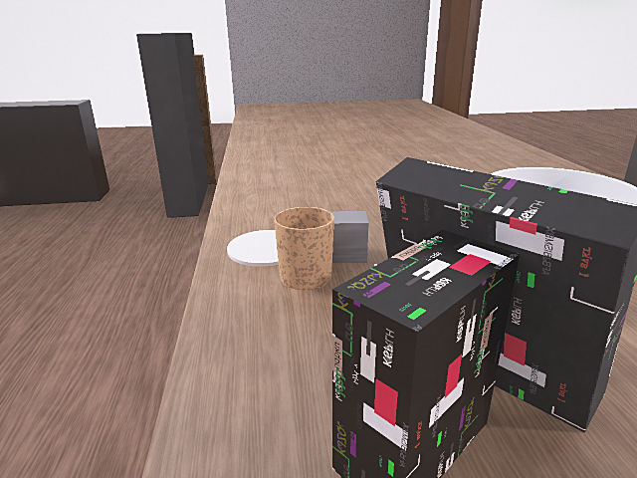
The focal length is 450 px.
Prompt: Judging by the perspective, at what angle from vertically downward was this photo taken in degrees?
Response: 65

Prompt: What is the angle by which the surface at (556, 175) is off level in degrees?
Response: 85

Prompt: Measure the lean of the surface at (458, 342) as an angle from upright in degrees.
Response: 0

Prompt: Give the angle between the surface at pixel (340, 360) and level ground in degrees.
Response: 90

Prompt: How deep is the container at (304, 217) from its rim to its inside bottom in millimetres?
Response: 59

